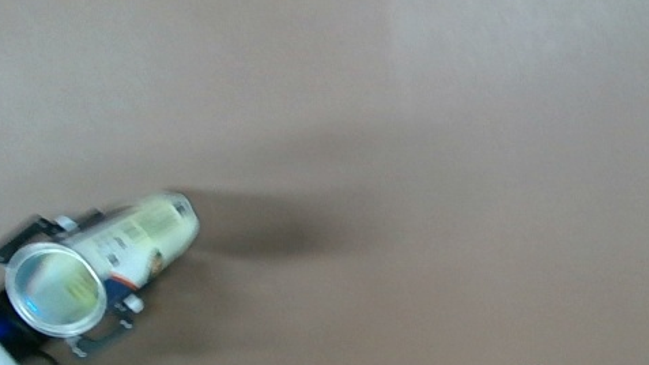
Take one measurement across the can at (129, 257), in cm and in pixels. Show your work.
Actual size ≈ 19.1 cm
Endpoints: (13, 305), (197, 231)
Size in pixels = √((197 - 13)² + (305 - 231)²) = 198 px
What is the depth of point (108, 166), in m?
0.607
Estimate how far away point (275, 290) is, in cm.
63.6
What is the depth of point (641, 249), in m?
0.608
